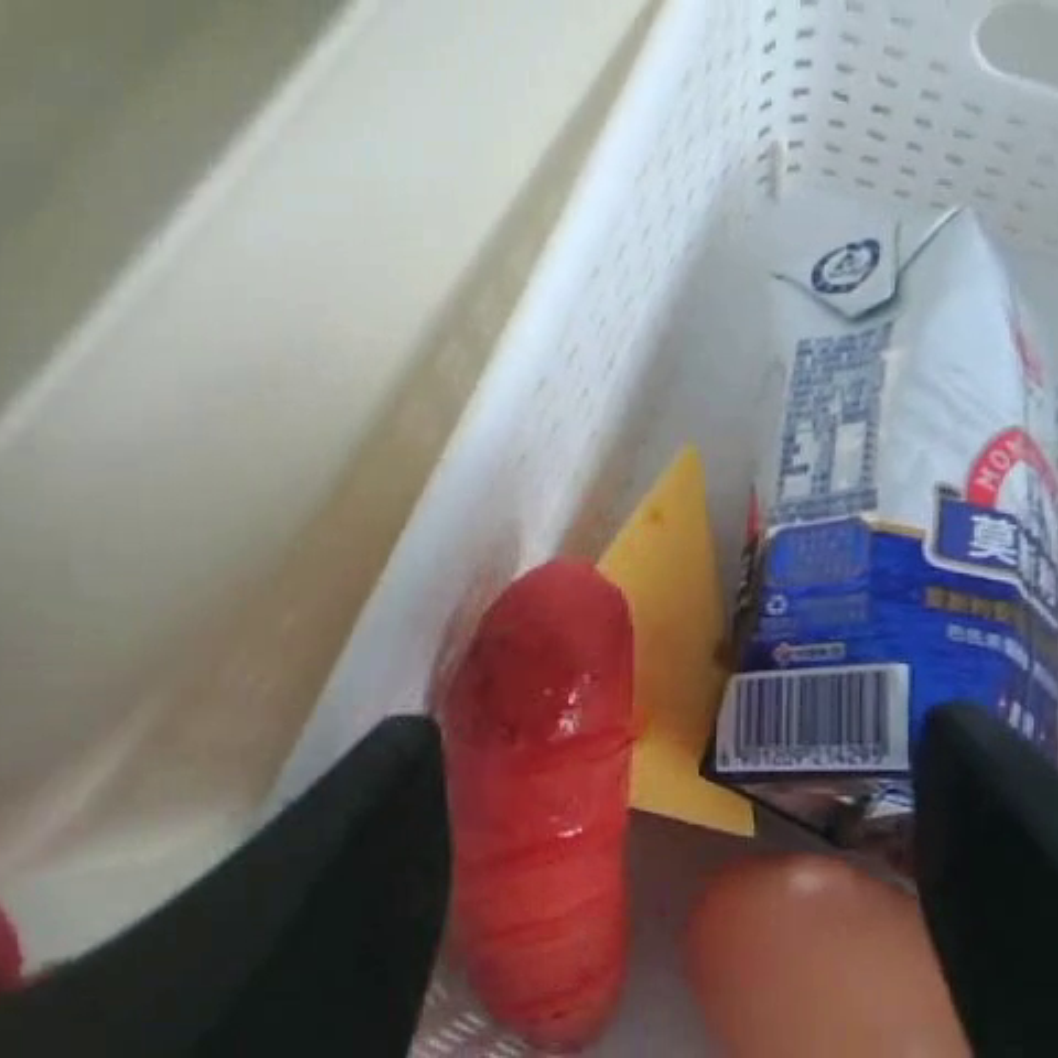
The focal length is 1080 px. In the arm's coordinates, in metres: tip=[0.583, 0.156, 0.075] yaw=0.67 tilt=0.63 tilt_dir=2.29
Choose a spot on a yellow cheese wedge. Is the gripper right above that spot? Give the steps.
Yellow cheese wedge: pixel (682, 640)
Going straight down, the gripper lands at: (679, 791)
Error right in the image: about 0.001 m
Error up in the image: about 0.025 m
Image right, in the arm's axes = (cos(yaw), sin(yaw)) = (cos(0.67), sin(0.67)) = (0.784, 0.621)
Image up, in the arm's axes = (-sin(yaw), cos(yaw)) = (-0.621, 0.784)
Move = error right * image right + error up * image up = 0.001 * (0.784, 0.621) + 0.025 * (-0.621, 0.784) = (-0.015, 0.020) m
New position = tip + move = (0.583, 0.156) + (-0.015, 0.020) = (0.568, 0.176) m
Length of the move = sqrt((-0.015)^2 + 0.020^2) = 0.025 m
Lined up (within 0.02 m)? 0.025 >= 0.02, so no
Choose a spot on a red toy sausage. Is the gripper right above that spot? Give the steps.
Red toy sausage: pixel (543, 796)
Going straight down, the gripper lands at: (679, 791)
Error right in the image: about -0.019 m
Error up in the image: about -0.001 m
Image right, in the arm's axes = (cos(yaw), sin(yaw)) = (cos(0.67), sin(0.67)) = (0.784, 0.621)
Image up, in the arm's axes = (-sin(yaw), cos(yaw)) = (-0.621, 0.784)
Move = error right * image right + error up * image up = -0.019 * (0.784, 0.621) + (-0.001) * (-0.621, 0.784) = (-0.014, -0.013) m
New position = tip + move = (0.583, 0.156) + (-0.014, -0.013) = (0.569, 0.143) m
Length of the move = sqrt((-0.014)^2 + (-0.013)^2) = 0.019 m
Lined up (within 0.02 m)? 0.019 < 0.02, so yes
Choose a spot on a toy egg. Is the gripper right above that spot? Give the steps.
Toy egg: pixel (814, 959)
Going straight down, the gripper lands at: (679, 791)
Error right in the image: about 0.022 m
Error up in the image: about -0.026 m
Image right, in the arm's axes = (cos(yaw), sin(yaw)) = (cos(0.67), sin(0.67)) = (0.784, 0.621)
Image up, in the arm's axes = (-sin(yaw), cos(yaw)) = (-0.621, 0.784)
Move = error right * image right + error up * image up = 0.022 * (0.784, 0.621) + (-0.026) * (-0.621, 0.784) = (0.033, -0.007) m
New position = tip + move = (0.583, 0.156) + (0.033, -0.007) = (0.616, 0.149) m
Length of the move = sqrt(0.033^2 + (-0.007)^2) = 0.034 m
Lined up (within 0.02 m)? 0.034 >= 0.02, so no
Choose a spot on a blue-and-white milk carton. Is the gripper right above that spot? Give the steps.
Blue-and-white milk carton: pixel (913, 508)
Going straight down, the gripper lands at: (679, 791)
Error right in the image: about 0.036 m
Error up in the image: about 0.042 m
Image right, in the arm's axes = (cos(yaw), sin(yaw)) = (cos(0.67), sin(0.67)) = (0.784, 0.621)
Image up, in the arm's axes = (-sin(yaw), cos(yaw)) = (-0.621, 0.784)
Move = error right * image right + error up * image up = 0.036 * (0.784, 0.621) + 0.042 * (-0.621, 0.784) = (0.002, 0.055) m
New position = tip + move = (0.583, 0.156) + (0.002, 0.055) = (0.585, 0.211) m
Length of the move = sqrt(0.002^2 + 0.055^2) = 0.055 m
Lined up (within 0.02 m)? 0.055 >= 0.02, so no
